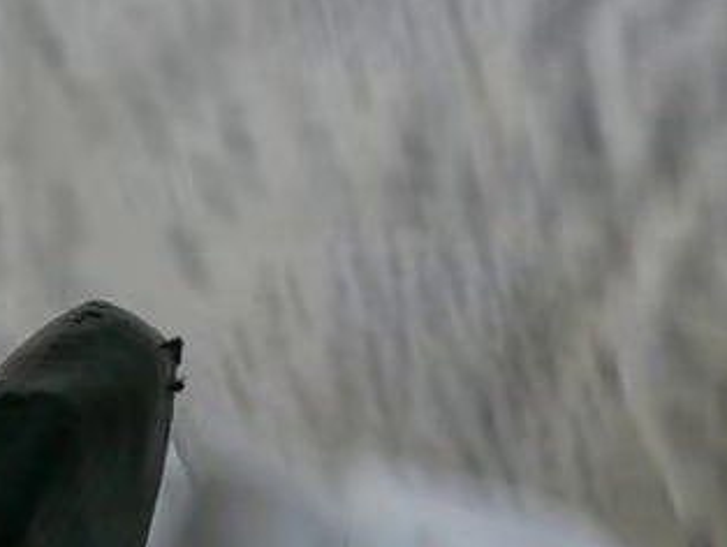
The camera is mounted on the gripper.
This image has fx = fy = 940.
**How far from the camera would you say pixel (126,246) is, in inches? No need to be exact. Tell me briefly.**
Measured from the camera, pixel (126,246) is 7 inches away.

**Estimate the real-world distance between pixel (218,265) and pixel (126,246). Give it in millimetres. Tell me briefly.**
Taking depth into account, pixel (218,265) and pixel (126,246) are 17 millimetres apart.

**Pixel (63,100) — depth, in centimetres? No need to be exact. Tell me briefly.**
The estimated depth of pixel (63,100) from the camera is 20 centimetres.

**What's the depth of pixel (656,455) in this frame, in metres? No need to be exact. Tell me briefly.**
The z-distance from the camera to pixel (656,455) is 0.16 metres.

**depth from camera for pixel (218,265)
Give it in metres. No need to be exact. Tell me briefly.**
Pixel (218,265) is at a depth of 0.17 metres.

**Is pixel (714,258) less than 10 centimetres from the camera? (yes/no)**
no

